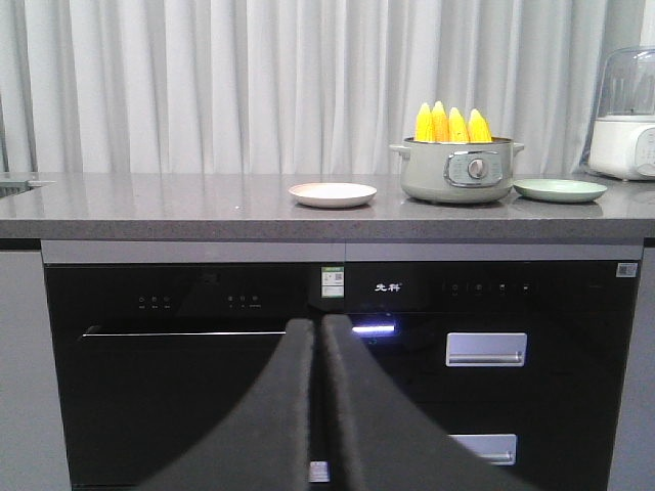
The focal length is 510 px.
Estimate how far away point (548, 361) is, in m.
1.038
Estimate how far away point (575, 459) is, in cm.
109.4
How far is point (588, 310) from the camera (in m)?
1.014
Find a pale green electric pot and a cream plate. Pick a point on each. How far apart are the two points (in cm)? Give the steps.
Pale green electric pot: pixel (457, 172), depth ≈ 101.6 cm
Cream plate: pixel (333, 195), depth ≈ 109.2 cm
Offset in the image plane ≈ 25.1 cm
Depth offset = 109.2 - 101.6 = 7.6 cm
Straight-line distance = √(offset in the image plane² + depth offset²) = √(25.1² + 7.6²) = 26.2 cm
